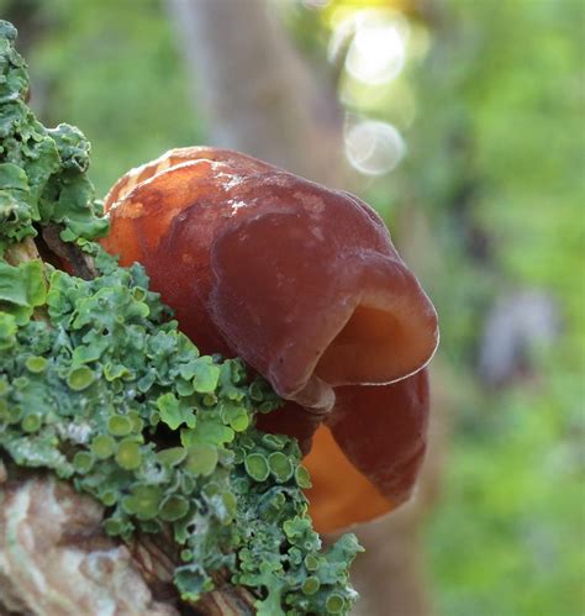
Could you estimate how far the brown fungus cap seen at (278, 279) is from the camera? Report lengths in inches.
Approx. 4.7 in.
